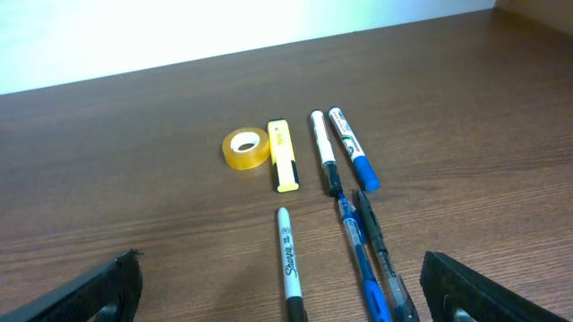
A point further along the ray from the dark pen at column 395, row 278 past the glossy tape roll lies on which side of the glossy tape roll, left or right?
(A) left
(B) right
A
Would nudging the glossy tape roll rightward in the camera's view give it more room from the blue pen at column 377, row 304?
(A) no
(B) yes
A
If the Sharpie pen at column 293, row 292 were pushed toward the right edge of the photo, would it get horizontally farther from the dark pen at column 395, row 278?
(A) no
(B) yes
A
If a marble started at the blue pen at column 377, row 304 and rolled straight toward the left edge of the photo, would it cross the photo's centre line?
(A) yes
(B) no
A
